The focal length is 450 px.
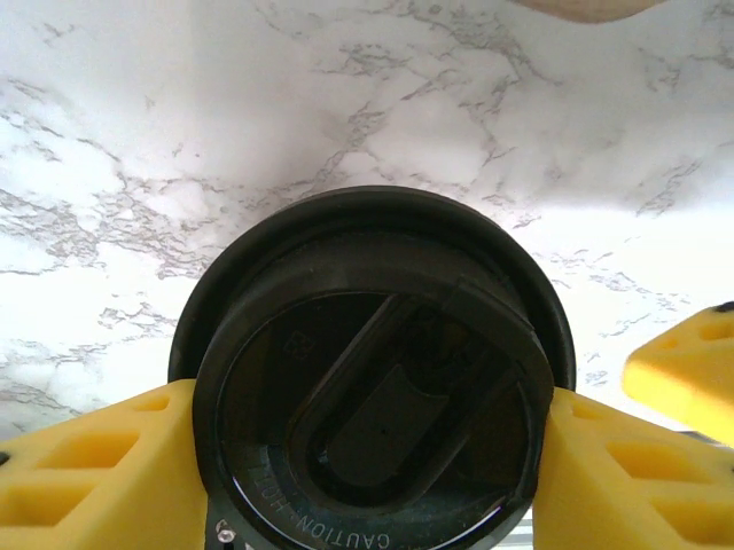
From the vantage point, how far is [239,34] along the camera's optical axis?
200 millimetres

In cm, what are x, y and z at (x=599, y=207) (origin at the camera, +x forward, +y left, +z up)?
(24.3, -12.7, 3.6)

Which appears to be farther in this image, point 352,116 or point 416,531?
point 352,116

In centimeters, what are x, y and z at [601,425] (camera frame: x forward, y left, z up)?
(7.5, -4.0, -2.6)

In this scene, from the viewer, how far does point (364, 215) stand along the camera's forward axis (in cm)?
8.9

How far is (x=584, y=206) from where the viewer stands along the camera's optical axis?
0.794 feet

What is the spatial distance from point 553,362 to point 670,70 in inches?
8.29

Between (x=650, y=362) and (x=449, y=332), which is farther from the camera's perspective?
(x=650, y=362)

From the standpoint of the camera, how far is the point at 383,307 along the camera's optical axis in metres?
0.077

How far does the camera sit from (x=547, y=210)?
241mm

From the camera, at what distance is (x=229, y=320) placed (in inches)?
3.08

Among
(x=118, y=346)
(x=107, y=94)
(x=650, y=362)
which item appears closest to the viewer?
(x=650, y=362)

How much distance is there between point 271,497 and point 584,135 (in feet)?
0.742

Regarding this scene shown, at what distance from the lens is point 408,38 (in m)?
0.208

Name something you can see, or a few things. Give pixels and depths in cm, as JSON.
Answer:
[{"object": "marble table", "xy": [344, 116], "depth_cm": 21.5}, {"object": "single lid", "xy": [367, 391], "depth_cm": 8.0}]

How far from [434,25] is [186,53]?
0.373 ft

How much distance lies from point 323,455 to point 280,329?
2.6 cm

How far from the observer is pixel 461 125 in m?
0.222
